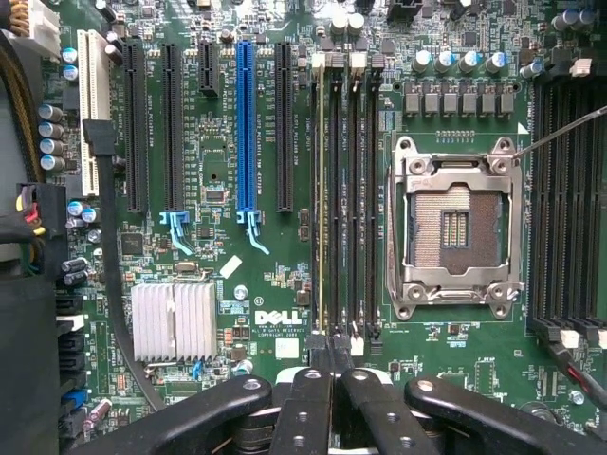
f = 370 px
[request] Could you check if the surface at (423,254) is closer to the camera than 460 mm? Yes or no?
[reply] yes
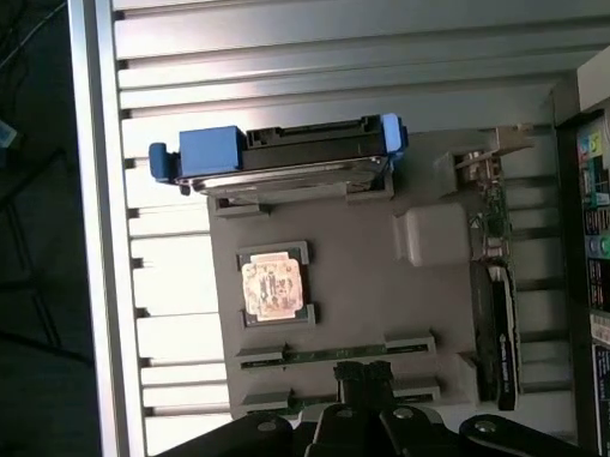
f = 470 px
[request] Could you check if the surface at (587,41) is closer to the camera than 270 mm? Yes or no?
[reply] no
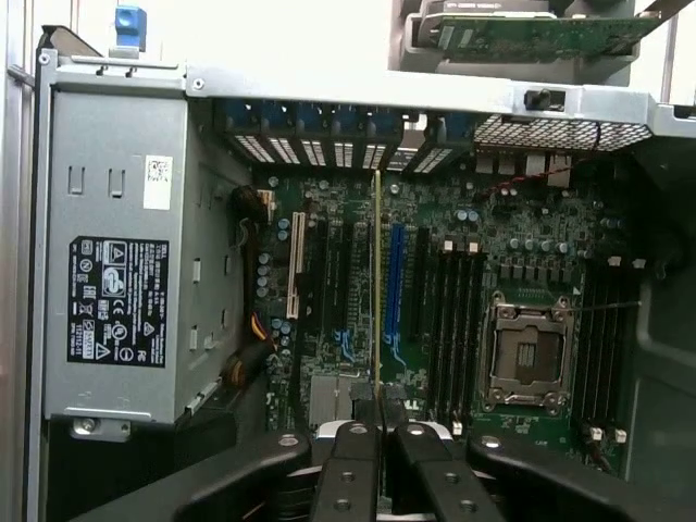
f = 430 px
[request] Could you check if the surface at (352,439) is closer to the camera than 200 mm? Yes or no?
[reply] yes
